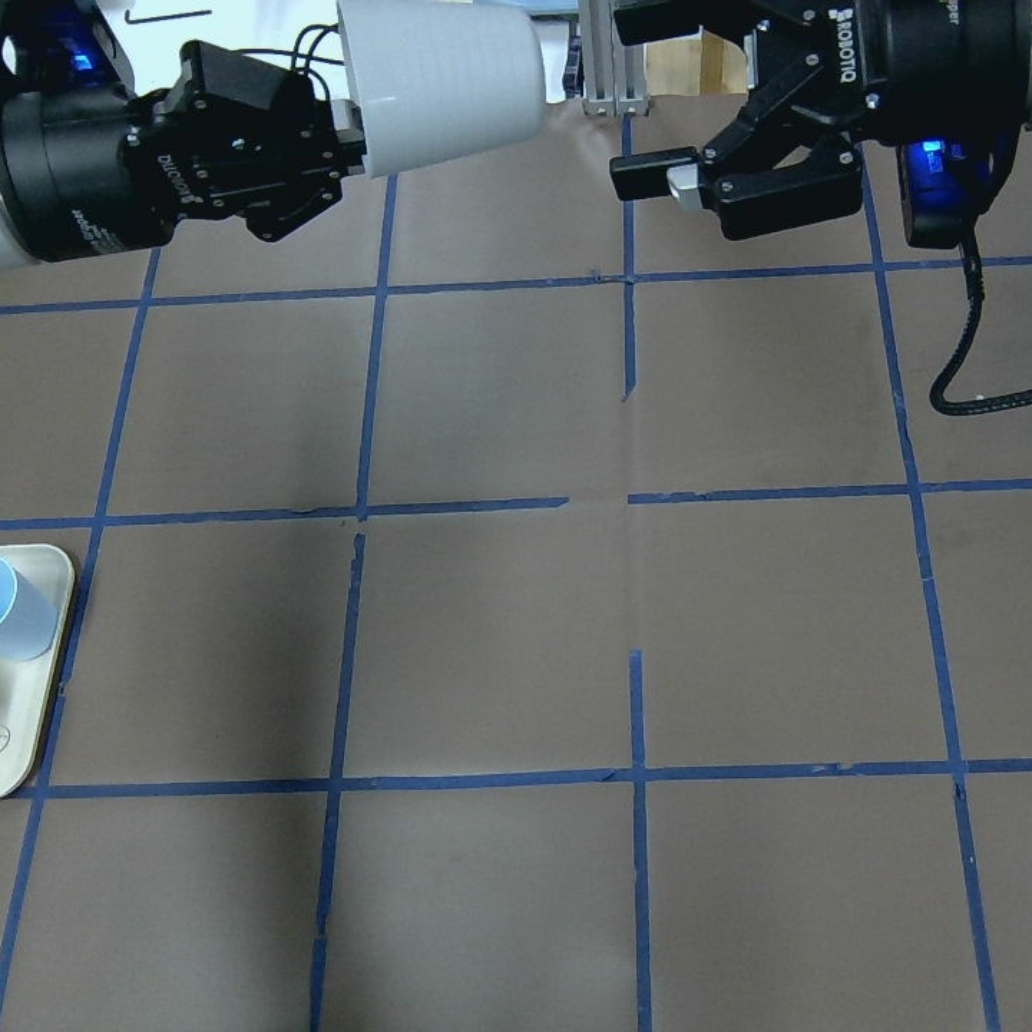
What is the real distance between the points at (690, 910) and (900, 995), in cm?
15.8
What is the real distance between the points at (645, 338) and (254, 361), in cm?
37.7
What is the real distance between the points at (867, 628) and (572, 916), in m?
0.326
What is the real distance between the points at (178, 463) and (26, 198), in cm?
50.1
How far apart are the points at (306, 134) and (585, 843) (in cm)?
54.0
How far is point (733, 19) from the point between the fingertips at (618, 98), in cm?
6.2
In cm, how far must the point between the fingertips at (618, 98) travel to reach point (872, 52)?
11.2
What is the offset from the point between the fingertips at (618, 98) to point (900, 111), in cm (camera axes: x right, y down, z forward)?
11.5, 2.3, -4.3
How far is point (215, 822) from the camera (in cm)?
78.9
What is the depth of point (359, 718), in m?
0.820
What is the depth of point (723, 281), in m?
0.977
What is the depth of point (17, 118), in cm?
43.4
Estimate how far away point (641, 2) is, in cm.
45.7
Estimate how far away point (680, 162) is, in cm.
41.9
